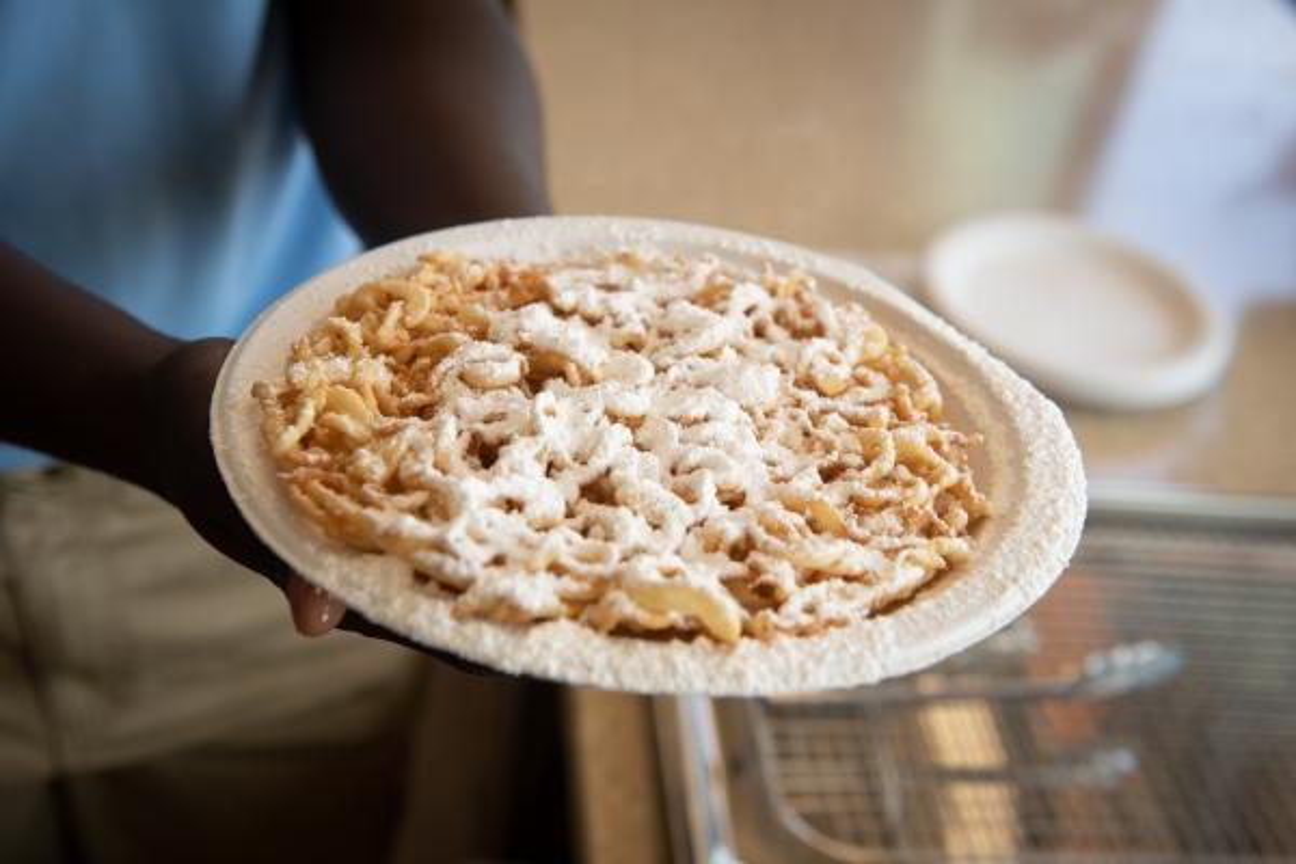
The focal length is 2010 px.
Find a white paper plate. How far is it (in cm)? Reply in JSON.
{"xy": [588, 657], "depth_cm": 49.0}
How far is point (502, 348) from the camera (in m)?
0.568
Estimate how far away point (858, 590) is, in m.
0.521
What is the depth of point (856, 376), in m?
0.585
